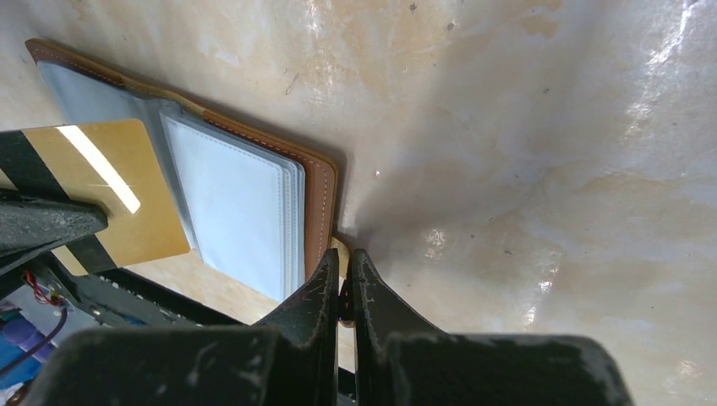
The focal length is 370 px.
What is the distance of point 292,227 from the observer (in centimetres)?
14.7

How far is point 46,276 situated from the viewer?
0.413m

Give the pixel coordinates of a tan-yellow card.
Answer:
(102, 190)

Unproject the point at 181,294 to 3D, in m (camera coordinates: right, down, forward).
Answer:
(-0.147, 0.074, 0.300)

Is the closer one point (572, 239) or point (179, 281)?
point (572, 239)

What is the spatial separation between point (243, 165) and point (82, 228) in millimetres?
77

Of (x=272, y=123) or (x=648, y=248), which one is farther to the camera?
(x=272, y=123)

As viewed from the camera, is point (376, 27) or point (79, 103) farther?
point (79, 103)

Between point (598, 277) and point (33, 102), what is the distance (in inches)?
11.32

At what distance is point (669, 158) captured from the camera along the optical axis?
87mm

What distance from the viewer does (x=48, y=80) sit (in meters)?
0.165

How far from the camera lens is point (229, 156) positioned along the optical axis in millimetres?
137

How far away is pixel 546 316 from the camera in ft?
0.439

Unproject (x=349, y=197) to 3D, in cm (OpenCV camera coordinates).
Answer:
(-0.4, -0.3, 14.1)

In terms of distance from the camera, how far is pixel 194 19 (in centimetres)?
12.3

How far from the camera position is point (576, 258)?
11.4 centimetres

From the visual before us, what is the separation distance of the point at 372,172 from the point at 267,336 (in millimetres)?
100

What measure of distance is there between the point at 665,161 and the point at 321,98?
9.6 cm
